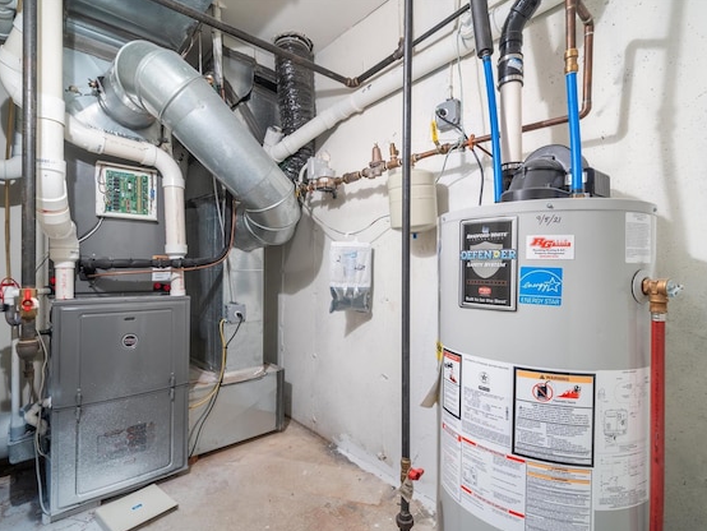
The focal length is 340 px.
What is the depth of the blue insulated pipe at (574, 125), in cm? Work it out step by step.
Edges: (572, 71), (577, 194)
True size: about 27.2 cm
Size in the image = sqrt((577 - 572)^2 + (194 - 71)^2) = 123 px
Distance = focal length * true size / size in the image = 340 * 27.2 / 123 = 75.2 cm
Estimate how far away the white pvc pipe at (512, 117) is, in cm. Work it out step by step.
Edges: (511, 81), (510, 163)
True size: about 22.7 cm
Size in the image = sqrt((511 - 510)^2 + (163 - 81)^2) = 82 px
Distance = focal length * true size / size in the image = 340 * 22.7 / 82 = 94.1 cm
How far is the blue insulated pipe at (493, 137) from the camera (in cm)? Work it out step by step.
Edges: (486, 54), (500, 200)
True size: about 39.6 cm
Size in the image = sqrt((500 - 486)^2 + (200 - 54)^2) = 147 px
Distance = focal length * true size / size in the image = 340 * 39.6 / 147 = 91.6 cm
